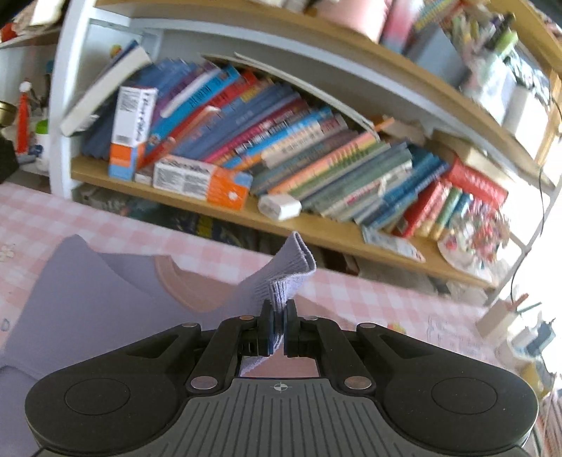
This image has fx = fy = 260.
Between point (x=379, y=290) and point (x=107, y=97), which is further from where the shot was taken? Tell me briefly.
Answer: Point (x=379, y=290) is further away.
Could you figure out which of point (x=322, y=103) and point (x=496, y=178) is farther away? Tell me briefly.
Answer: Point (x=496, y=178) is farther.
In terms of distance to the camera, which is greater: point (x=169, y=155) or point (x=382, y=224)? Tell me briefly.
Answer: It's point (x=382, y=224).
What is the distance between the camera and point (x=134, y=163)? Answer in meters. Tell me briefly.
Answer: It's about 0.344 metres away.
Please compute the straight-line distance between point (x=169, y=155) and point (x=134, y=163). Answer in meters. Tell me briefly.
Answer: 0.059 metres
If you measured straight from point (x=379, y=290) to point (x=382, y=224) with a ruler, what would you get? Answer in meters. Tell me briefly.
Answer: It's about 0.134 metres.
